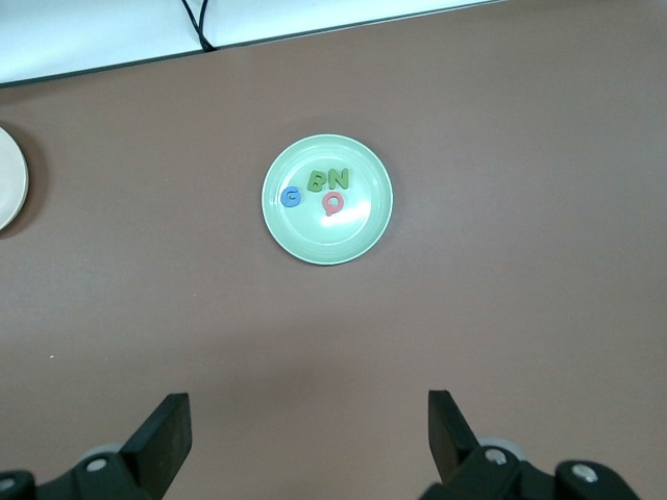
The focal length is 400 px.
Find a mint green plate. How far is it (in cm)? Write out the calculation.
Location: (327, 197)
Edges: (262, 199), (392, 199)
Apparent size = 392 - 262 = 130 px
True size ≈ 20.0 cm
Distance = focal length * true size / apparent size = 400 * 20.0 / 130 = 61.5 cm
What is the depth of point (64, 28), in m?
0.65
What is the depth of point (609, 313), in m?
0.62
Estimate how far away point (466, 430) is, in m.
0.12
